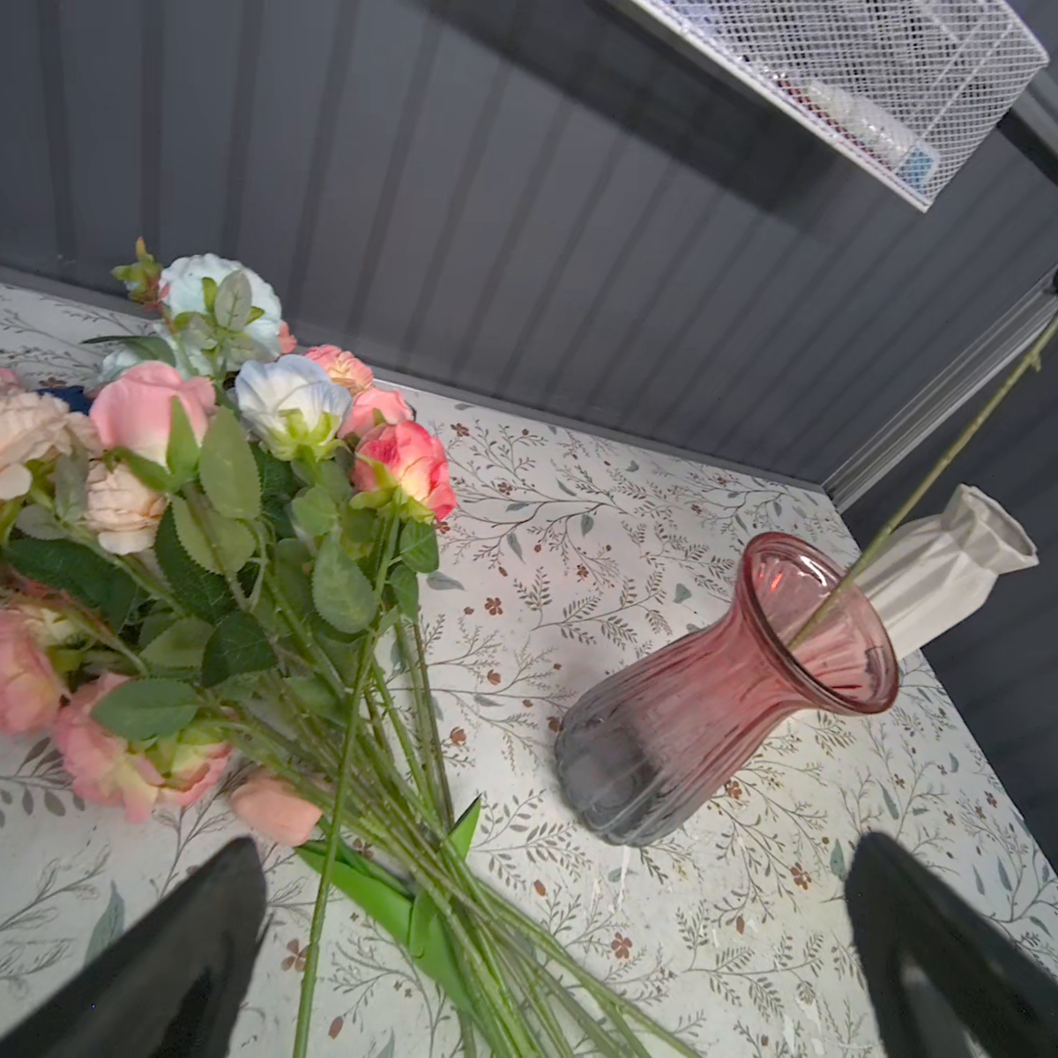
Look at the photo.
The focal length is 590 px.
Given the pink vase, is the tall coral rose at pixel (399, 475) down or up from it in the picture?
Up.
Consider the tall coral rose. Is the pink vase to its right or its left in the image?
Right.
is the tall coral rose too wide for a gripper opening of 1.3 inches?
Yep.
